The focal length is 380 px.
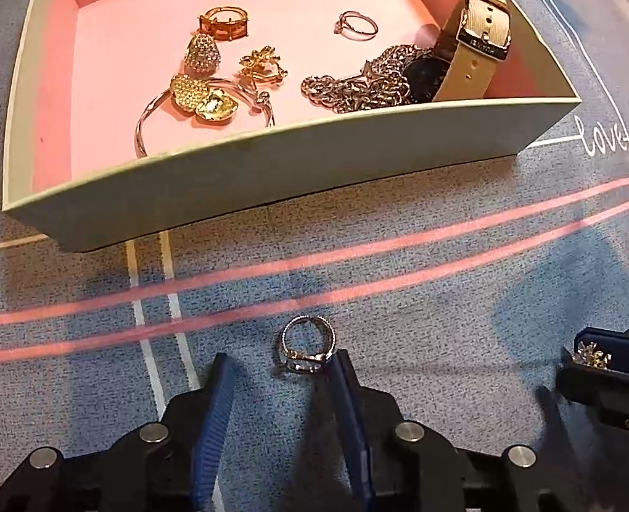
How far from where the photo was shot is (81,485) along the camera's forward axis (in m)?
0.057

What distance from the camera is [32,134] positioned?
0.307ft

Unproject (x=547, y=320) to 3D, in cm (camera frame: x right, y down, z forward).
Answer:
(10.2, 2.7, 14.1)

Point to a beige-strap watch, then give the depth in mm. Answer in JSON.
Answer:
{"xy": [475, 34], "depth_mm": 106}

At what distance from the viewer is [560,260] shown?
0.491 feet

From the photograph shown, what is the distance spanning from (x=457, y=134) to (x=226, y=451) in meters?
0.133

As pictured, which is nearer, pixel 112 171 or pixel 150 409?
pixel 112 171

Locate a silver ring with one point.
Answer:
(307, 344)

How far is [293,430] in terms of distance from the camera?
0.117 m

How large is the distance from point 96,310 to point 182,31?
0.131 meters

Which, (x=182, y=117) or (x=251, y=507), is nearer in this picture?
(x=251, y=507)

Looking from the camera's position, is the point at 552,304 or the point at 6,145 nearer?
the point at 6,145

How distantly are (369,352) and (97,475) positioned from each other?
0.096 m

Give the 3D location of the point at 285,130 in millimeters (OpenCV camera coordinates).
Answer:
(-7, -31, 89)

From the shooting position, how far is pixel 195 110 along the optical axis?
0.136 meters

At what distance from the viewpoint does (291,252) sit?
0.439ft

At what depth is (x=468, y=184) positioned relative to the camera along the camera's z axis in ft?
0.492

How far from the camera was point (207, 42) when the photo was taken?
138 mm

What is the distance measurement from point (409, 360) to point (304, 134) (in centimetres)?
8.6
